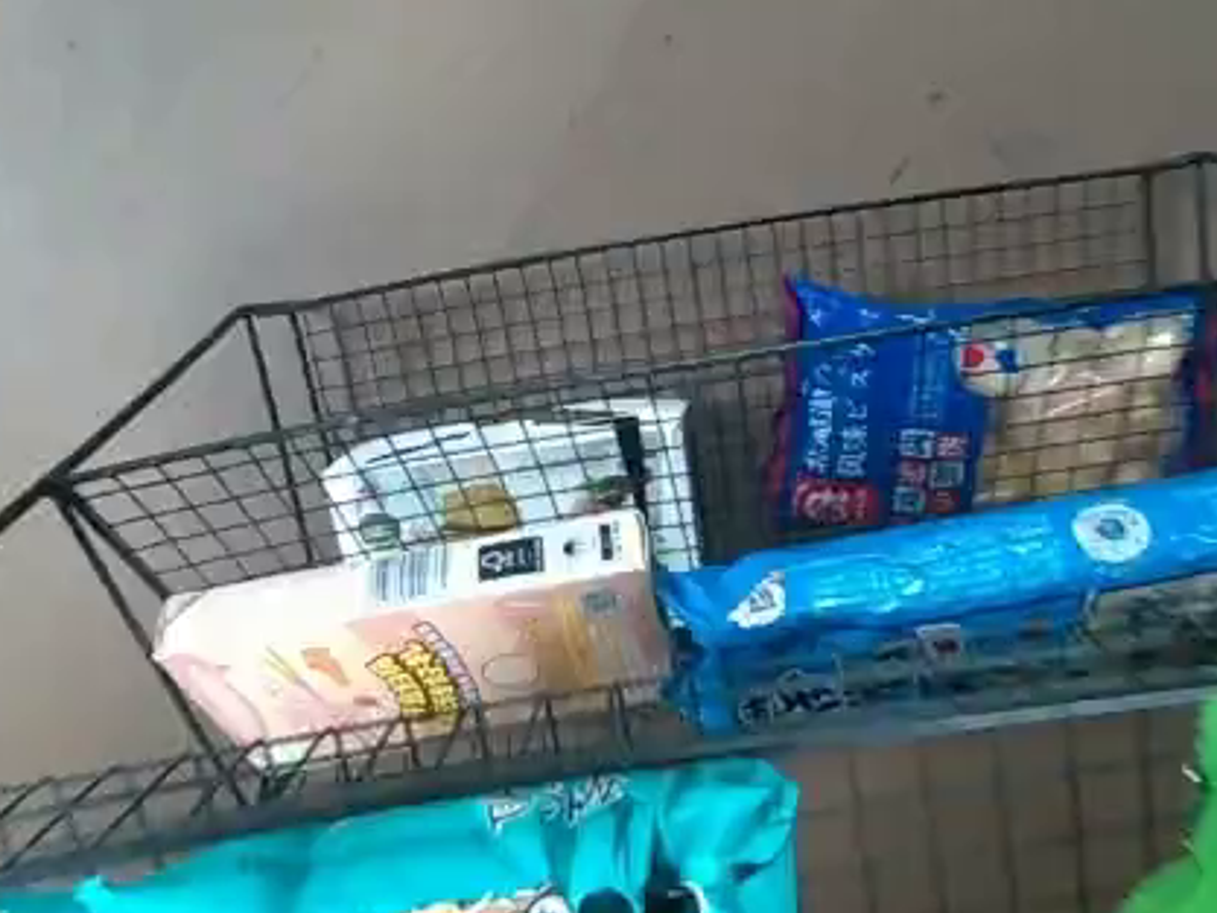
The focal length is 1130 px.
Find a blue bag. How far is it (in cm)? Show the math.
Position in the image: (1017, 395)
Opposite edges: (785, 403), (1208, 419)
Span in pixels = sqrt((1208 - 785)^2 + (419 - 403)^2) = 423 px
Physical span ≈ 18.2 cm
Distance = focal length * physical span / span in pixels = 1130 * 18.2 / 423 = 48.6 cm
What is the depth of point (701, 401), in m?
0.528
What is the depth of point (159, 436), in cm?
54.2
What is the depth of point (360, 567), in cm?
35.2
